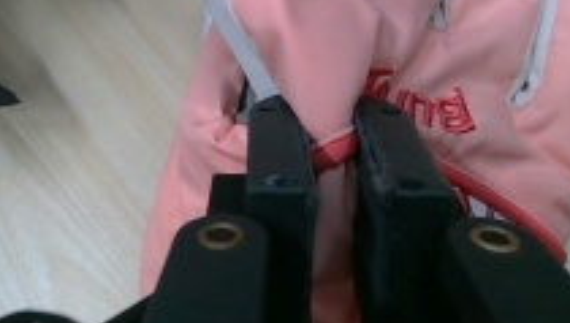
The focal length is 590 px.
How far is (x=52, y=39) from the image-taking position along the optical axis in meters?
0.24

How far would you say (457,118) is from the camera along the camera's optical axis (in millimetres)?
112

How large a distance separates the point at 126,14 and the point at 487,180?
0.18 meters

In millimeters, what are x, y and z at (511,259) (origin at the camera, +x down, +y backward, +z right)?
(10, -66, 25)

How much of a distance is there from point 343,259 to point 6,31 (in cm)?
21.5

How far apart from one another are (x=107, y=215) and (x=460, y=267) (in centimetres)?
17.3

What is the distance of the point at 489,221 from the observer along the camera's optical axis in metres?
0.07

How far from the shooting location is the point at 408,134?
0.09 m

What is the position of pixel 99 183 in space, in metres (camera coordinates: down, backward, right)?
(0.008, -0.222, -0.070)

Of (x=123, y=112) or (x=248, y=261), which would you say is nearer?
(x=248, y=261)

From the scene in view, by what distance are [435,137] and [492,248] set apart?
0.04 meters

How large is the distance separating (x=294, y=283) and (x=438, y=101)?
2.15 inches

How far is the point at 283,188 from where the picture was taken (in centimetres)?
7.6

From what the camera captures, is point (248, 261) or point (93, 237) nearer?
point (248, 261)

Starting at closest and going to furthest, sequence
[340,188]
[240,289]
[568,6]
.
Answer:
[240,289] < [340,188] < [568,6]

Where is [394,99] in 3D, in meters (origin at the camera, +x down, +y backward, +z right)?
(-0.013, -0.117, 0.022)

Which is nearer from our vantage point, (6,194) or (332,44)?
(332,44)

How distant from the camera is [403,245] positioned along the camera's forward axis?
0.249ft

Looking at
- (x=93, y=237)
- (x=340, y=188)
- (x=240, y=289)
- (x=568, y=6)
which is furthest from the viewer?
(x=93, y=237)

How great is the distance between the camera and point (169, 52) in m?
0.24

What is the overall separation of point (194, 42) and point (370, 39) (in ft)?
0.49

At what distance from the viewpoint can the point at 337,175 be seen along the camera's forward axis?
0.09 m

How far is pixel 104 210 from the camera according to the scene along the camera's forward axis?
21.8 cm
